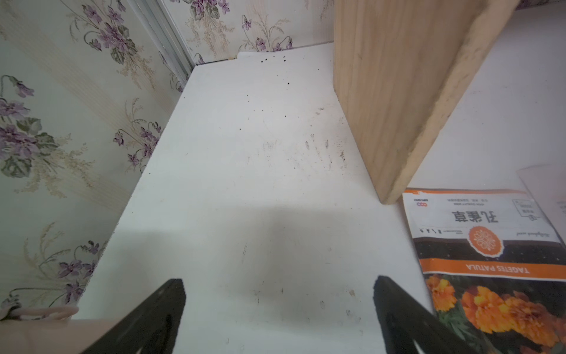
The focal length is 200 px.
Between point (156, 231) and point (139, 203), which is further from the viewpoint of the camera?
point (139, 203)

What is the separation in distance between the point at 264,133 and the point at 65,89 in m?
0.275

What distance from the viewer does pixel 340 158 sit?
241 millimetres

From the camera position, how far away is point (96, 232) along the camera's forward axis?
0.298 metres

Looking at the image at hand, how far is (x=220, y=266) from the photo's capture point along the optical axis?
0.680ft

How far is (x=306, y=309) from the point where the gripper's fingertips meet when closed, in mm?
100

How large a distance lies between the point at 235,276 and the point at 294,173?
0.125 metres

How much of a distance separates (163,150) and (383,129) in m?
0.320

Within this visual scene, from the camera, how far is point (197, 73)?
17.02 inches

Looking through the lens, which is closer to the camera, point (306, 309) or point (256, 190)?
point (306, 309)

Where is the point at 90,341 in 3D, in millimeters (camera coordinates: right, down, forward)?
(-163, 136, 171)

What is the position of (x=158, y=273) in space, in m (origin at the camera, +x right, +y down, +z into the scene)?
(-0.133, 0.102, 0.217)

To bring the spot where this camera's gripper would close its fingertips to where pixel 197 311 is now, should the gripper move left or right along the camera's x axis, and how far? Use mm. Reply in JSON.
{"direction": "left", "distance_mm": 78}

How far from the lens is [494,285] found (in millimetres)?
153

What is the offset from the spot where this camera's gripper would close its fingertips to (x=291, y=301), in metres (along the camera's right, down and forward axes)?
(0.010, 0.056, 0.083)

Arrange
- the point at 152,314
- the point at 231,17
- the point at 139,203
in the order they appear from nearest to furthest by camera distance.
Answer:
the point at 152,314, the point at 139,203, the point at 231,17

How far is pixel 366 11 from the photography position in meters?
0.154

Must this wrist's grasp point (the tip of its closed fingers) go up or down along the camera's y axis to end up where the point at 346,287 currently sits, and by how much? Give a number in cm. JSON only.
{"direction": "down", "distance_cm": 4.2}

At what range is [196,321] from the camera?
186mm

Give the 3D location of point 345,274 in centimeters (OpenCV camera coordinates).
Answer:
(6.0, 8.5, 17.9)

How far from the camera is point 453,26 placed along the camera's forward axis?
82mm

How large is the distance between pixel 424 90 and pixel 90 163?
1.333ft

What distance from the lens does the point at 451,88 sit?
3.72 inches

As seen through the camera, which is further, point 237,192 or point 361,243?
point 237,192

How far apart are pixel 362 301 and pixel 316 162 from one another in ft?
0.464

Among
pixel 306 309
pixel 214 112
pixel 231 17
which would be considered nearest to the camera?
pixel 306 309

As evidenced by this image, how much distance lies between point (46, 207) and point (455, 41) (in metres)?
0.408
